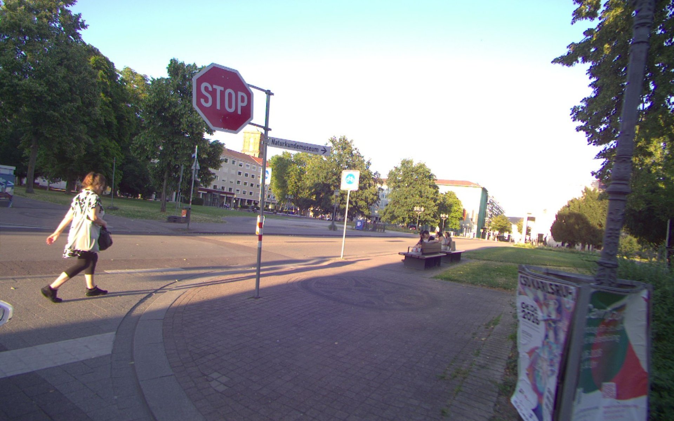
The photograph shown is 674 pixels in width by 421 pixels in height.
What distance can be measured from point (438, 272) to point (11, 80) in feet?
91.6

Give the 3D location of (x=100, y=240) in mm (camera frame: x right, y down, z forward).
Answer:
(-3160, 267, 4608)

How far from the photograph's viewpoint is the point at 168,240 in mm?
11073

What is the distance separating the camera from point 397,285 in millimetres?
8061

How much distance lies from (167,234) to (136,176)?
40.8m

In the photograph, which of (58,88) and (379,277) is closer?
(379,277)

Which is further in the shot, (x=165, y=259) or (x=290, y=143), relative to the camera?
(x=165, y=259)

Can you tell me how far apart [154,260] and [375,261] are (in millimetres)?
6777

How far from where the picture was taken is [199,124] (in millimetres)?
20108

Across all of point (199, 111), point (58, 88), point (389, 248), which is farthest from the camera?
point (58, 88)

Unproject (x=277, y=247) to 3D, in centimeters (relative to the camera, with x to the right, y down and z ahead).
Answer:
(-238, 102, 1346)

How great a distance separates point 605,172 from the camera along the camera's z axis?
10249mm

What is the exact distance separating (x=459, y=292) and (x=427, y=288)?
2.35ft

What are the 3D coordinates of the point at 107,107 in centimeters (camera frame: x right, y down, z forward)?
(-2215, -1038, 3328)

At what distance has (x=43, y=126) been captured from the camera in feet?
79.3

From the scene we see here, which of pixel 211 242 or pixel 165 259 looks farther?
pixel 211 242

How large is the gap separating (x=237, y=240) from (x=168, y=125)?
13.3m

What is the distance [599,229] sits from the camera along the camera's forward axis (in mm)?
72351

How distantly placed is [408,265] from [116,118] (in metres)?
38.9

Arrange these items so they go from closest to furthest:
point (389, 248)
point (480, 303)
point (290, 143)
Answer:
point (290, 143) → point (480, 303) → point (389, 248)

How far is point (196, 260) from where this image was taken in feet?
28.7

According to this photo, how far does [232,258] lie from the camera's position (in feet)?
31.7

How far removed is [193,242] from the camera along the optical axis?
11.3 meters
